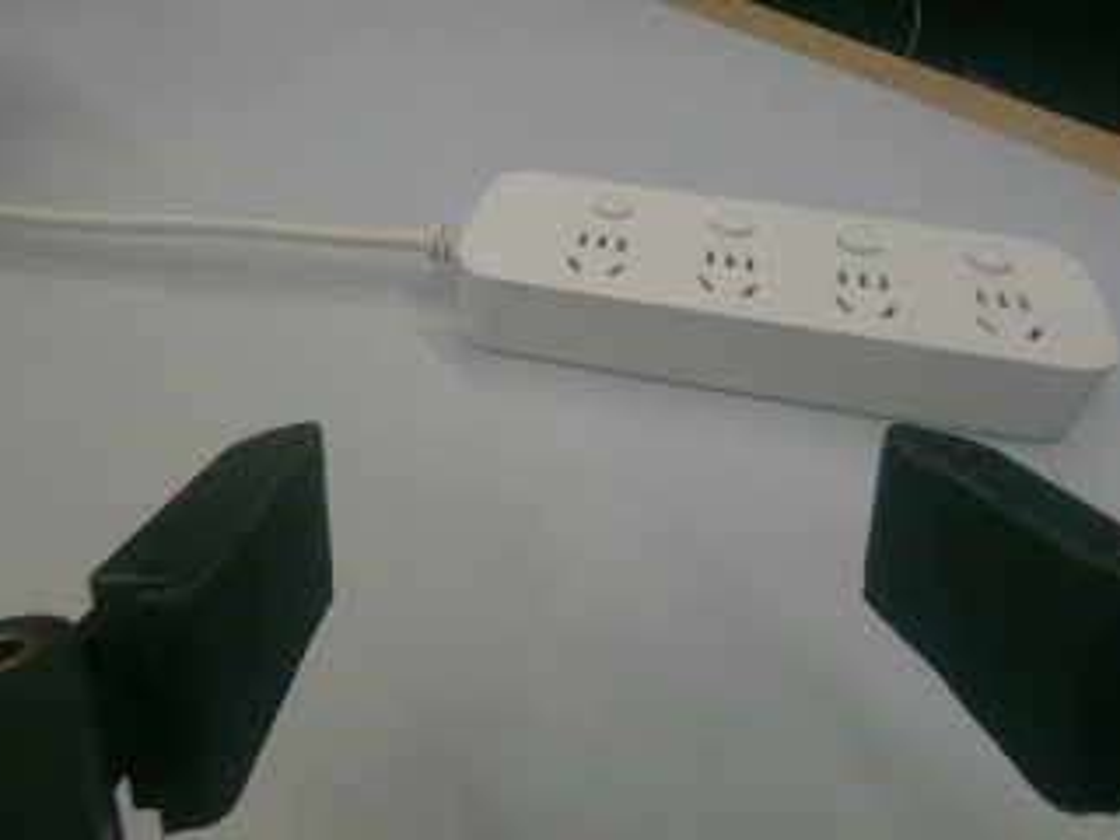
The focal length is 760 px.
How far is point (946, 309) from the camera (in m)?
0.230
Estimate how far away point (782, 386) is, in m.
0.239
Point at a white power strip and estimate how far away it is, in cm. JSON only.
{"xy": [785, 299], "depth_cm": 23.1}
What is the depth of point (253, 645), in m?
0.075
